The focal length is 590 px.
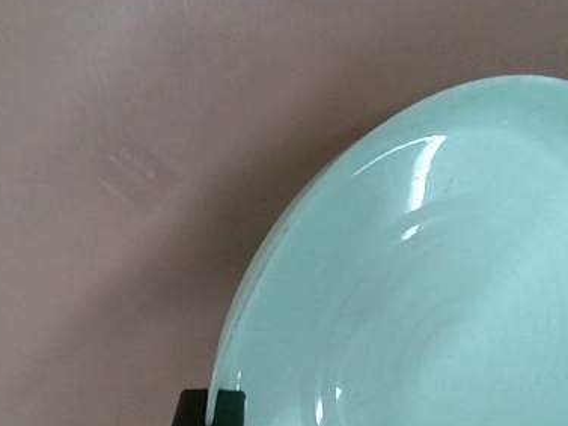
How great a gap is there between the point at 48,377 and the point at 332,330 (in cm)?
16.0

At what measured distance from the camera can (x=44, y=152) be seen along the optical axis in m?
0.231

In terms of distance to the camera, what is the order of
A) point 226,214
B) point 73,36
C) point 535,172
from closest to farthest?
point 535,172 → point 73,36 → point 226,214

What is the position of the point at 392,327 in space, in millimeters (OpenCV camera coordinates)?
(31, 33, 172)

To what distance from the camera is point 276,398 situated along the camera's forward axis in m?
0.166

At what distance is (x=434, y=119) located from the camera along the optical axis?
157mm

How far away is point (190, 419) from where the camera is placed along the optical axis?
0.467 feet

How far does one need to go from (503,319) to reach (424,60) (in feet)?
0.343

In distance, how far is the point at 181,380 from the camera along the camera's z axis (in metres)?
0.268

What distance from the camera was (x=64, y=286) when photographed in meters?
0.249

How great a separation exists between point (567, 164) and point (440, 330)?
6.2 centimetres

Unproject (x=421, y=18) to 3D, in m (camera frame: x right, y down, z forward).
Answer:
(0.052, -0.075, 0.226)

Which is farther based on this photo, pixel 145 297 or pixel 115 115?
pixel 145 297

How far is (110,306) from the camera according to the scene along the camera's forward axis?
0.254m

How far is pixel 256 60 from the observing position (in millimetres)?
227

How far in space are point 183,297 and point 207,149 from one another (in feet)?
0.220

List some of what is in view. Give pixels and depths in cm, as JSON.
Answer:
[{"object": "green plate", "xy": [484, 334], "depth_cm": 18.3}]

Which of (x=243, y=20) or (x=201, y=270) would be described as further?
(x=201, y=270)
